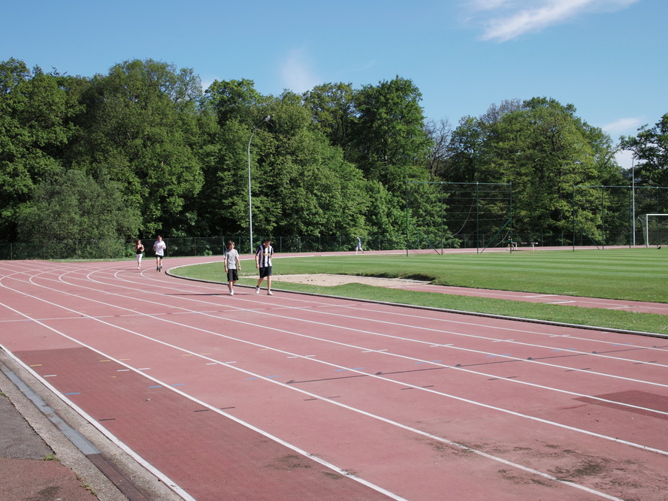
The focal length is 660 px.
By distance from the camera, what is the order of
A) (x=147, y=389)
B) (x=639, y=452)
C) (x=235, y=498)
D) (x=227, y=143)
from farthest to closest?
(x=227, y=143), (x=147, y=389), (x=639, y=452), (x=235, y=498)

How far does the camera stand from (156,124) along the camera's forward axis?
199ft

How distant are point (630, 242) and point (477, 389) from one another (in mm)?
65601

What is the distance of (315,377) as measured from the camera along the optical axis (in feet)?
30.7

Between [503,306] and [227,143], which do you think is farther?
[227,143]

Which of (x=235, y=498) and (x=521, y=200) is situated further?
(x=521, y=200)

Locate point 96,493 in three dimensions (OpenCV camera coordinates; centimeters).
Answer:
(-181, 186, 502)

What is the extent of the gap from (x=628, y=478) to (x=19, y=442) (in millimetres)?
5453

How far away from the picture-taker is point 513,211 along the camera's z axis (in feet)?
238

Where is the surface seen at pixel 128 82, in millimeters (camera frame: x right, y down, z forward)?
(-18867, -15358, 60352)

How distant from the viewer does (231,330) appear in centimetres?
1393

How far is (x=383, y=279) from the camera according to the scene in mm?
28904

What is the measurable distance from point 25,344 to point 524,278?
19553mm

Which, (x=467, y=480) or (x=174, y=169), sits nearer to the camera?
(x=467, y=480)

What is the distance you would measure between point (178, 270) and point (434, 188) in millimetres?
31583

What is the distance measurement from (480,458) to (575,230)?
223 ft

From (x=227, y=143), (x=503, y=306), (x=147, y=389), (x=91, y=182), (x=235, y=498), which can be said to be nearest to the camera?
(x=235, y=498)

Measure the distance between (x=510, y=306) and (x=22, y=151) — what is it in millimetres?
51320

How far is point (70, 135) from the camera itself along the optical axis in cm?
6034

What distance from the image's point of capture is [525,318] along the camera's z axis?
49.1ft

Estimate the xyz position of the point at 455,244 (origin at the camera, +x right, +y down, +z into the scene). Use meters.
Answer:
(11.51, -0.57, 62.00)

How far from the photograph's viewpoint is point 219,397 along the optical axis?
8.19 metres

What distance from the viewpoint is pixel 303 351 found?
11380mm
